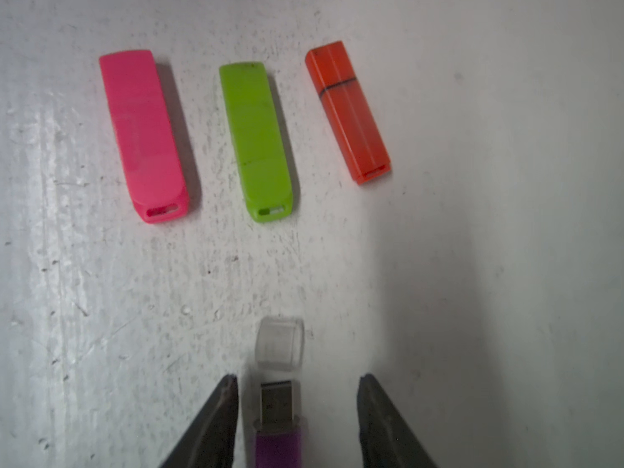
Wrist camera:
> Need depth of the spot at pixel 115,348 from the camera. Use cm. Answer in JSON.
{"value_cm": 9.5}
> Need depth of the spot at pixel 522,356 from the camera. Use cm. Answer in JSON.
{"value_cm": 14.2}
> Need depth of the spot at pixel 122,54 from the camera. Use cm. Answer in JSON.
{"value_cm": 9.5}
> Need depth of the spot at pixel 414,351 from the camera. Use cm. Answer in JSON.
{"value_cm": 12.6}
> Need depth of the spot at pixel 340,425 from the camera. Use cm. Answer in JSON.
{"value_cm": 11.5}
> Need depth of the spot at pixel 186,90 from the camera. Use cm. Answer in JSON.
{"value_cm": 10.8}
